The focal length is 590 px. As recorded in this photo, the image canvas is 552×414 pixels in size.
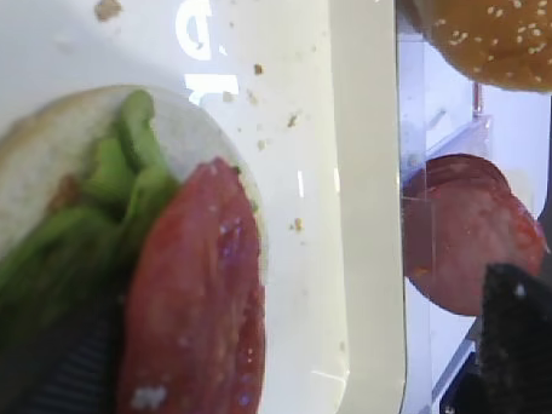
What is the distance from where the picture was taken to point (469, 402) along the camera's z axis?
487 mm

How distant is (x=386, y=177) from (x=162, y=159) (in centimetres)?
12.5

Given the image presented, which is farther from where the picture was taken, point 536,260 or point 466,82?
point 466,82

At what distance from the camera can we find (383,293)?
25.6 centimetres

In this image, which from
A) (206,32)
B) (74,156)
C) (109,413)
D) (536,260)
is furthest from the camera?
(536,260)

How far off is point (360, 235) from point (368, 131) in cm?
4.5

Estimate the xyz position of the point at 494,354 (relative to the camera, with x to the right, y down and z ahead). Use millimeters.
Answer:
(42, 28, 113)

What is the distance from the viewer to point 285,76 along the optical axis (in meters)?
0.204

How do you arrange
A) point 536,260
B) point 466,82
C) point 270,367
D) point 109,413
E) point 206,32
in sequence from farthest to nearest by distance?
point 466,82 > point 536,260 > point 270,367 > point 206,32 > point 109,413

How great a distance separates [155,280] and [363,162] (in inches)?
5.72

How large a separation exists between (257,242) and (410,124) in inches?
4.65

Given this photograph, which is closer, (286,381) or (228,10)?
(228,10)

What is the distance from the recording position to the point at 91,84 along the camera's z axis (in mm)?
140

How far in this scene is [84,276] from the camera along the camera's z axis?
112 mm

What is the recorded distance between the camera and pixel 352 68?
0.742 ft

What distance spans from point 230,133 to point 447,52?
0.103 m

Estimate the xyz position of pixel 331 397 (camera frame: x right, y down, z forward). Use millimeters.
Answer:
(24, 83, 264)

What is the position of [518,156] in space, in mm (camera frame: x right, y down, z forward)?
(217, -45, 518)

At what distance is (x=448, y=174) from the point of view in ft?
0.854

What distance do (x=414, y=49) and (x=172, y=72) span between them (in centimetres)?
11.0

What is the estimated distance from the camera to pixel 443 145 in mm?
349

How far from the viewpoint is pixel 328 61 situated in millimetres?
226

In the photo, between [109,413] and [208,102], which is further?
[208,102]
